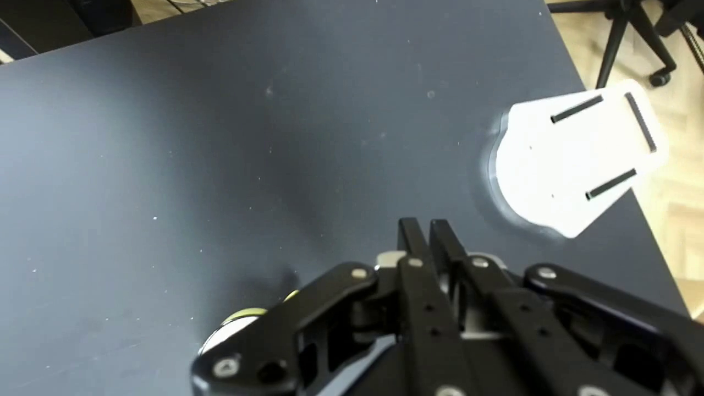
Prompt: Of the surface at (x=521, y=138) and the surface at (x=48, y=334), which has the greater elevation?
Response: the surface at (x=521, y=138)

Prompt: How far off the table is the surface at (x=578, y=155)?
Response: 29 millimeters

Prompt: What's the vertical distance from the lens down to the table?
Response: 474 millimeters

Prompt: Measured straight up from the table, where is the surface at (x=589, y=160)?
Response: 29 millimeters

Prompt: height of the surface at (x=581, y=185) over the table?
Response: 29 millimeters

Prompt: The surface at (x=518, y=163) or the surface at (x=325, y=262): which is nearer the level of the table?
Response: the surface at (x=325, y=262)

